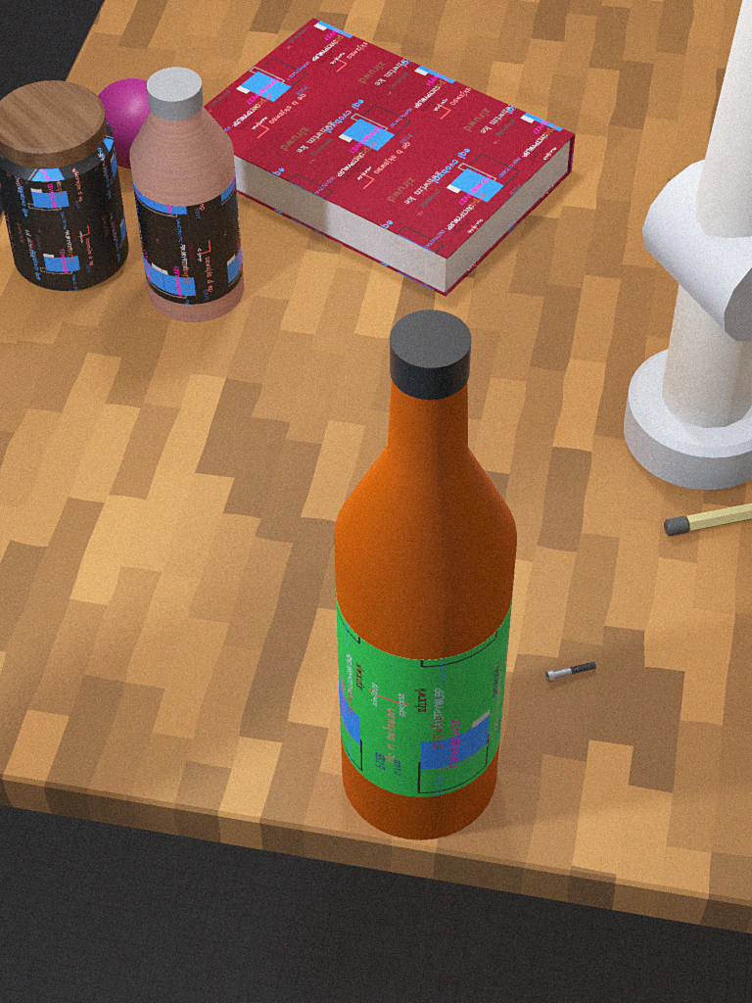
Before the grasp: does the bottle near <186, 203> fit within a 0.1 m grip aperture?
Answer: yes
What size is the book near <387, 154> along its longest edge? (Unit: metres) Digits only.
Answer: 0.211
